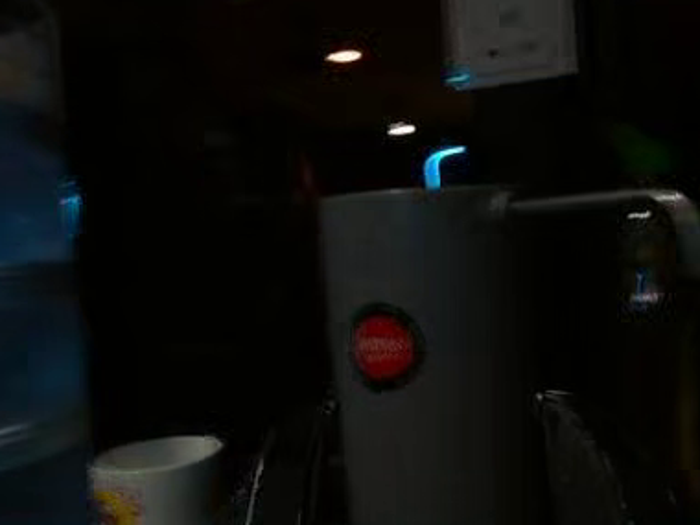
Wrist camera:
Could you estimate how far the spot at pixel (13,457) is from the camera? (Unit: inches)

About 19.4 inches

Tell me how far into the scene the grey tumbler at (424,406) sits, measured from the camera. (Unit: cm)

About 39.3 centimetres

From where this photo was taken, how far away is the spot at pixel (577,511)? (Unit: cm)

About 8.9 centimetres

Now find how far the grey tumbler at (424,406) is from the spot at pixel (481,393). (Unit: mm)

About 32 millimetres

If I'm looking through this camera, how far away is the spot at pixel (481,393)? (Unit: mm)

About 397 millimetres

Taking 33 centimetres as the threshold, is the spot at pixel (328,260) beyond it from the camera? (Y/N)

Y

